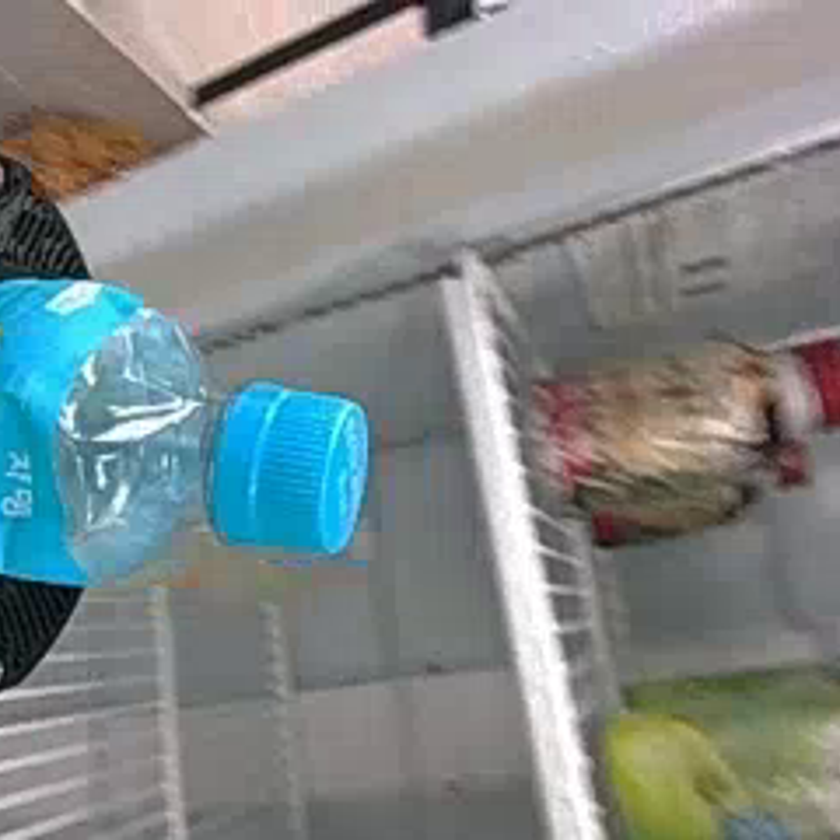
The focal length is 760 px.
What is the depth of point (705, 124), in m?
0.278
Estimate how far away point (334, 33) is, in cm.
130.4
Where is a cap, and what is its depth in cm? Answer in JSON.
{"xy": [267, 428], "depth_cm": 13.6}
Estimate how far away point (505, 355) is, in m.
0.331
